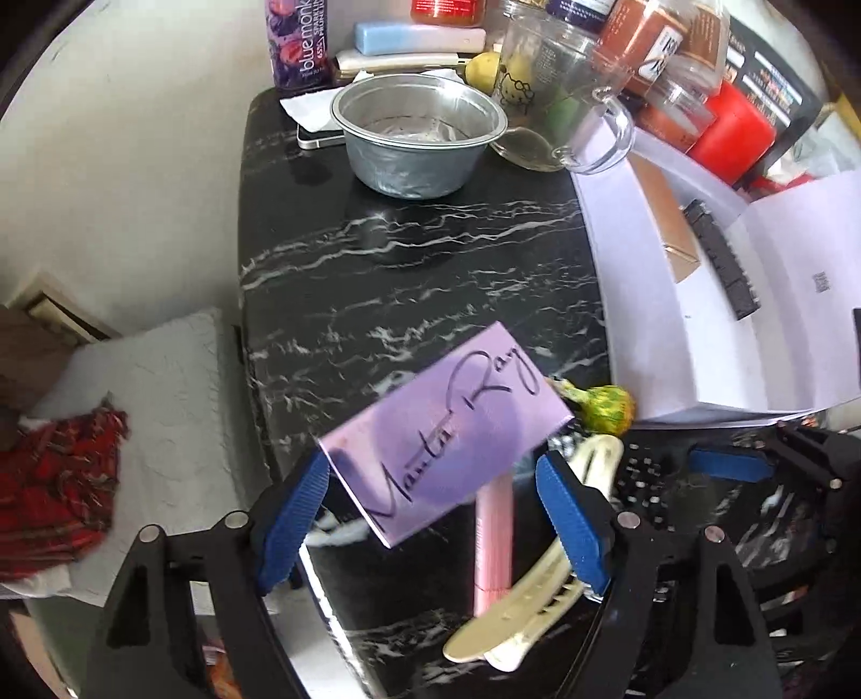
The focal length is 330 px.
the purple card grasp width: 48 mm
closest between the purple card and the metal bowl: the purple card
